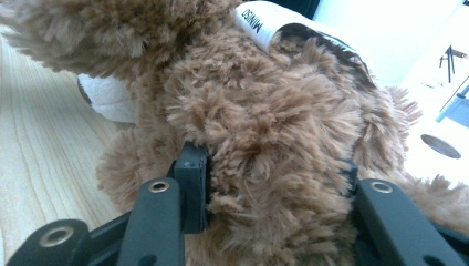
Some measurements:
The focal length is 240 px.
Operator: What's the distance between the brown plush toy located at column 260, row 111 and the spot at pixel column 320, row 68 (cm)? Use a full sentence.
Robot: The brown plush toy located at column 260, row 111 and the spot at pixel column 320, row 68 sit about 3.1 cm from each other.
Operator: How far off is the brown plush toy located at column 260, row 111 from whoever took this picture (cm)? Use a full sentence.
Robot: Relative to the camera, the brown plush toy located at column 260, row 111 sits at a depth of 8.1 cm.
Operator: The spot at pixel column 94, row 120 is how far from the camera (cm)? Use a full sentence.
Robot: Looking through the camera, the spot at pixel column 94, row 120 is about 21.2 cm away.
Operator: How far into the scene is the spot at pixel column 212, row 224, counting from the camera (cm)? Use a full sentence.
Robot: The spot at pixel column 212, row 224 is at a depth of 8.3 cm.
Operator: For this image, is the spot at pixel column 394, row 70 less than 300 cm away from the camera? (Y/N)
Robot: Y.
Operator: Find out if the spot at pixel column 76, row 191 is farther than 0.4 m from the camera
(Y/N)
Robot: N.
